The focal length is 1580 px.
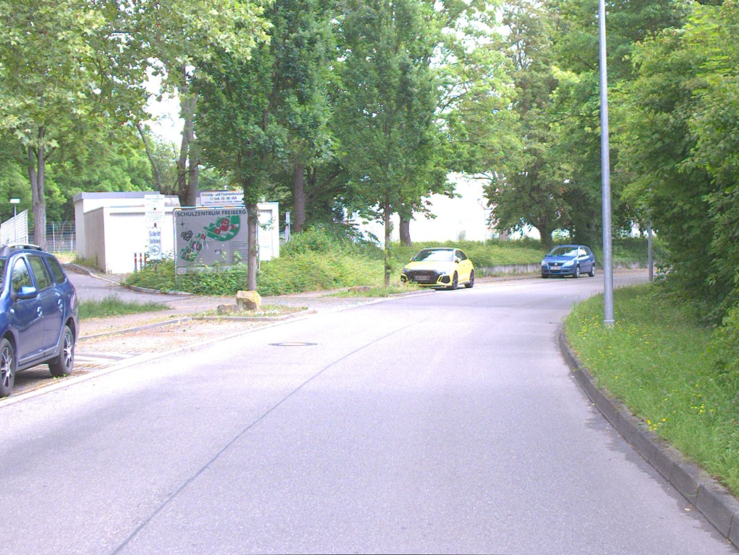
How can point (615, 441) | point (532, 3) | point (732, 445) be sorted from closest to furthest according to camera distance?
point (732, 445)
point (615, 441)
point (532, 3)

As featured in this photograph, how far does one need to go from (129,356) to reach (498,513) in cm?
1302

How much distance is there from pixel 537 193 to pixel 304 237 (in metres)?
23.8

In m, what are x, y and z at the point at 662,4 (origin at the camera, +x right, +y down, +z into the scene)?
(7.29, -6.74, 39.36)

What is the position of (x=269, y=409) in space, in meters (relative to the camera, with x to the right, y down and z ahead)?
(-0.98, 1.26, 15.33)

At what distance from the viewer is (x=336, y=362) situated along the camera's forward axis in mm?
21305

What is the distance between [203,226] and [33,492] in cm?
3840

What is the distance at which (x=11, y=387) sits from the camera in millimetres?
15679

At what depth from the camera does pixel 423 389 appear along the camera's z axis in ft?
57.2

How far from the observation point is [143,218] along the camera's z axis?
59.7 metres

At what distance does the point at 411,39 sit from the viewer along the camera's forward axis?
48813 mm

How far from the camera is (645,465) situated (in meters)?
11.7

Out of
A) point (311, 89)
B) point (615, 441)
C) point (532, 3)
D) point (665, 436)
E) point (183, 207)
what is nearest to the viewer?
point (665, 436)

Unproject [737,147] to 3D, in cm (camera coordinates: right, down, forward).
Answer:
(419, -147, 1803)

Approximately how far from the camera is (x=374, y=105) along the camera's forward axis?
48.8m

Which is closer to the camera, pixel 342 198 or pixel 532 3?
pixel 342 198

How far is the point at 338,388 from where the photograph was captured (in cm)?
1743

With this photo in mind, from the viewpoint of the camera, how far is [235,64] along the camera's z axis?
32.3m

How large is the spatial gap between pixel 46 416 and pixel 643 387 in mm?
5420

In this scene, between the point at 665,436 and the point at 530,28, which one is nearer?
the point at 665,436

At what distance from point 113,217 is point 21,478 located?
50.8 m

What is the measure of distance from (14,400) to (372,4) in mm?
35352
